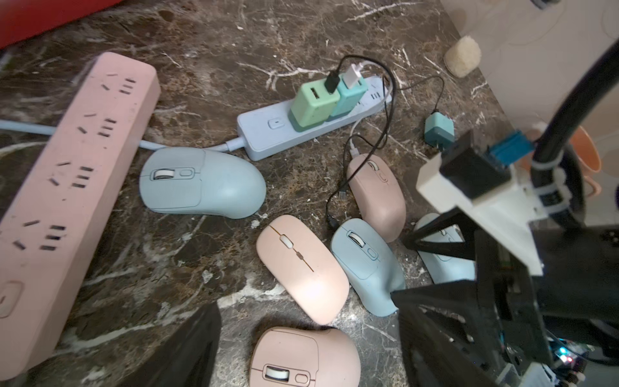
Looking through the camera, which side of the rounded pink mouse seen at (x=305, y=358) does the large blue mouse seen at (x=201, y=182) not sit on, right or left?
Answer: right
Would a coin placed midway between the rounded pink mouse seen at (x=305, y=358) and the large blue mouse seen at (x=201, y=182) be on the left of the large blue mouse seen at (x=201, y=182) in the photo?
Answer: no
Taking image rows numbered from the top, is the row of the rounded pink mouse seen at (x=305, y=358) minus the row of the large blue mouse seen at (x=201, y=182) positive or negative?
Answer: positive
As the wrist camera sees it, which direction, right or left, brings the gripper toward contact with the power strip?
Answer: left
